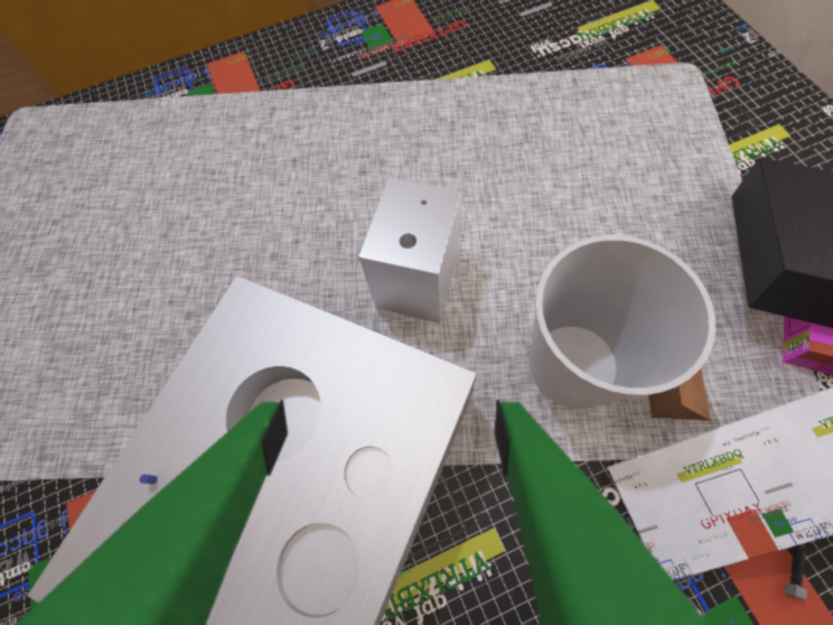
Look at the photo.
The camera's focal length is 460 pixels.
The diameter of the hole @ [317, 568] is 4 cm.
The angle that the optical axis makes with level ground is 67 degrees.
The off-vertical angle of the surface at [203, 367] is 90 degrees.
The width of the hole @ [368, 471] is 3 cm.
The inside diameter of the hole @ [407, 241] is 1 cm.
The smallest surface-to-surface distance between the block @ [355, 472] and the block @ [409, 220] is 4 cm.
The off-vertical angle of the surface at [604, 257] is 8 degrees.
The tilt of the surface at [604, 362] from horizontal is 0 degrees.
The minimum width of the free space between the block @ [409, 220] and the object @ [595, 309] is 6 cm.
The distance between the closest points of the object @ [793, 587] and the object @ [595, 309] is 13 cm.
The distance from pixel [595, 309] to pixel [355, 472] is 18 cm.
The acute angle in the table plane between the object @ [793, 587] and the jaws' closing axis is 68 degrees.
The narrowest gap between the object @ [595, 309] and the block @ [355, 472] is 4 cm.
